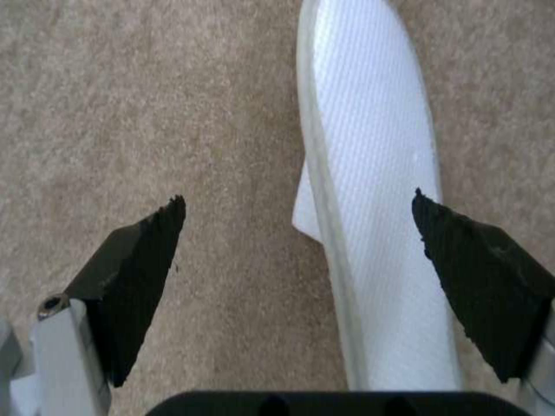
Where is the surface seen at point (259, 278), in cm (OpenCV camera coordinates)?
(-1.3, 3.5, 19.2)

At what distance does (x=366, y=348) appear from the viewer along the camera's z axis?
15.2 centimetres

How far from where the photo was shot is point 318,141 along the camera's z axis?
14.5cm

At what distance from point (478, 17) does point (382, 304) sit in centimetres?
18.9

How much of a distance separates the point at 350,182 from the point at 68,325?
128 millimetres

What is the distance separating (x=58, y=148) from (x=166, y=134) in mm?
70

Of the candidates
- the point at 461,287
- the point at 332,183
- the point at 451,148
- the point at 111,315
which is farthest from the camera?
the point at 451,148

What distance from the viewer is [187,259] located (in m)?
0.188

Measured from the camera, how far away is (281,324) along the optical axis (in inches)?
7.52

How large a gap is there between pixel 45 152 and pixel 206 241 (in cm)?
11.4

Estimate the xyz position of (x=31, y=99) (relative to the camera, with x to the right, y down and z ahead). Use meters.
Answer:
(-0.163, -0.055, 0.184)

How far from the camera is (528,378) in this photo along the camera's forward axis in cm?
7.5

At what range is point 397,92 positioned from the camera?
177 mm

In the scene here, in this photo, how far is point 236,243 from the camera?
192mm

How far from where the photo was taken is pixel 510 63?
0.218m

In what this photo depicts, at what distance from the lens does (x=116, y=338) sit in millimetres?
75

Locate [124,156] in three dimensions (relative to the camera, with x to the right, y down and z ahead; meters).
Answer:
(-0.104, -0.027, 0.188)

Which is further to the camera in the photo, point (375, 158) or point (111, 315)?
point (375, 158)

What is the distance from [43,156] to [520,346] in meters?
0.251

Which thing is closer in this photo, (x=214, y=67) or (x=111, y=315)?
(x=111, y=315)

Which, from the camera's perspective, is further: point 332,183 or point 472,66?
point 472,66

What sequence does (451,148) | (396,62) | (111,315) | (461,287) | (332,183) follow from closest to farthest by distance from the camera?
(111,315)
(461,287)
(332,183)
(396,62)
(451,148)

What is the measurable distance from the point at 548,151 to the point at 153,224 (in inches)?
11.14
